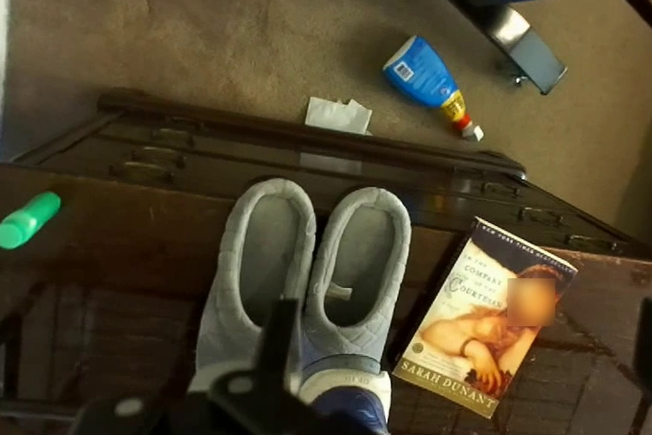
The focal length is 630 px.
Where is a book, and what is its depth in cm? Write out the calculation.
Position in the image: (506, 280)
Edge pixels: (444, 396), (529, 242)
Size in the image = √((529 - 444)² + (396 - 242)²) = 176 px
Physical size ≈ 20.5 cm
Depth = focal length · physical size / size in the image = 630 · 20.5 / 176 = 73.4 cm
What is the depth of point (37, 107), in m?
1.31
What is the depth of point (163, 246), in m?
0.65
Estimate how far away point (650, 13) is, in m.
0.71
